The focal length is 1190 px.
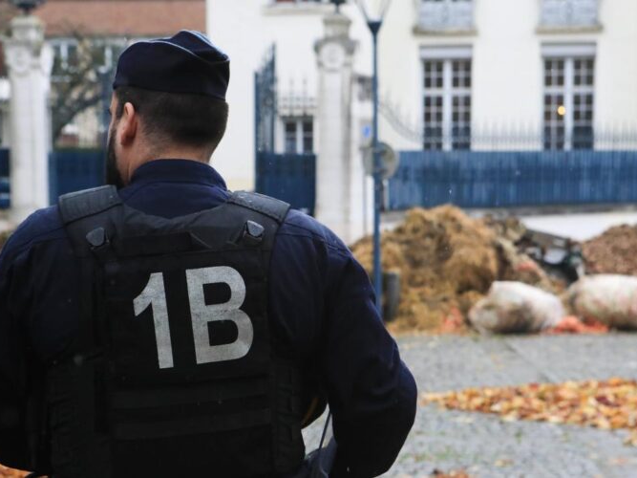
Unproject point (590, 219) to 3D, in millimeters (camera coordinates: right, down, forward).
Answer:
(5360, -386, 23464)

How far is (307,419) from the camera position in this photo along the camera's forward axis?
9.28ft

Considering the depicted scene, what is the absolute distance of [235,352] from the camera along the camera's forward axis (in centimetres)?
260

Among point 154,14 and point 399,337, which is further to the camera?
point 154,14

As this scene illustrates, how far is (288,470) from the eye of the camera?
2631 millimetres

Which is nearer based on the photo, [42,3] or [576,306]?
[576,306]

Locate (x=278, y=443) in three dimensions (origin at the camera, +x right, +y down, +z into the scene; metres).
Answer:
(-0.09, 0.45, 2.62)

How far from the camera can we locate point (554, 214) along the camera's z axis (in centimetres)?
2327

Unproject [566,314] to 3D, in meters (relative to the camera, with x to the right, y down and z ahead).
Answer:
(3.21, 0.97, 15.42)

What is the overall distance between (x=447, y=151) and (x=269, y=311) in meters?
19.5

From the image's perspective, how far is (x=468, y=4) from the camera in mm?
31396

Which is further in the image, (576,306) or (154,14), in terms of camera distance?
(154,14)

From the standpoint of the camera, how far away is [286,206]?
274 cm

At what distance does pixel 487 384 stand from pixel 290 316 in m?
8.48

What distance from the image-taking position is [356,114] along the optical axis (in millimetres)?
19246

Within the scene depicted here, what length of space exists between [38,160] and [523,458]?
47.9 feet

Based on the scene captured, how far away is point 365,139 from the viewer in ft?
63.2

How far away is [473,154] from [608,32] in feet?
35.0

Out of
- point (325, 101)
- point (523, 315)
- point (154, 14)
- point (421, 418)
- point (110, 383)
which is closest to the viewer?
point (110, 383)

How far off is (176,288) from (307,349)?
1.11ft

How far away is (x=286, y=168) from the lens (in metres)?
19.9

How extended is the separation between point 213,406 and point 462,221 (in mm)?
14206

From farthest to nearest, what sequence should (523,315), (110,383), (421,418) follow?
(523,315) → (421,418) → (110,383)
